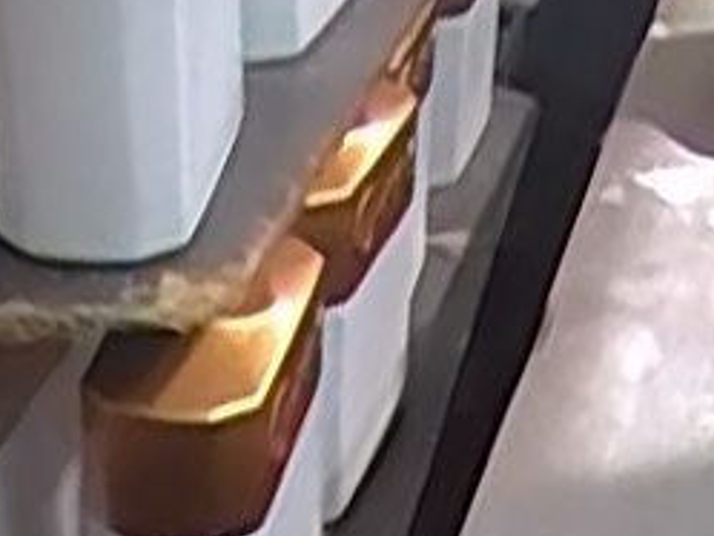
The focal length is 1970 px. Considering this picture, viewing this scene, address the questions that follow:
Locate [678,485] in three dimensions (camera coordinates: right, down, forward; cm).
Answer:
(8.4, 5.7, 51.5)

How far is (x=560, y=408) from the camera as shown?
0.556 metres

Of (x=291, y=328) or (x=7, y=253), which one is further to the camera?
(x=291, y=328)

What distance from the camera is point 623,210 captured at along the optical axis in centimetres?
64.6

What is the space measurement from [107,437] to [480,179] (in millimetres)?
450

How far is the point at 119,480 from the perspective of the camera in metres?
0.534

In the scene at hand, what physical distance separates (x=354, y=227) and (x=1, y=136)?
0.177m

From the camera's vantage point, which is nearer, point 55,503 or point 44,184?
point 44,184

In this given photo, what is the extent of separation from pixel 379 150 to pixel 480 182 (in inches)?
12.26

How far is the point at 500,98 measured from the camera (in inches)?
37.39

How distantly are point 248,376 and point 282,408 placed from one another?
0.117 feet

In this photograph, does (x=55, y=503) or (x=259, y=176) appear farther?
(x=55, y=503)

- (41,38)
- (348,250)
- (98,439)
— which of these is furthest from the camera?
(348,250)

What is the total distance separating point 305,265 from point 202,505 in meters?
0.087

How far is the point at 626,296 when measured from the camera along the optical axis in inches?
23.09

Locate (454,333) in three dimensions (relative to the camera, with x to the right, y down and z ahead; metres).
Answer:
(0.040, 0.027, 0.815)

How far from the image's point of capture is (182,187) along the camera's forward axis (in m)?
0.508

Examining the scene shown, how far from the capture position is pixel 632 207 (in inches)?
25.58

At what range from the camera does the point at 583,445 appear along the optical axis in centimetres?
54.0

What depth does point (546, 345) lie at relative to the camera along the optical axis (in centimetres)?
58.9

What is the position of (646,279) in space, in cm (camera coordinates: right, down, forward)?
(8.7, 0.3, 59.2)

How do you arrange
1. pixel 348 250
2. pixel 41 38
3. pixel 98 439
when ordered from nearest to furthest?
pixel 41 38 → pixel 98 439 → pixel 348 250

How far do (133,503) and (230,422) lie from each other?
0.120ft
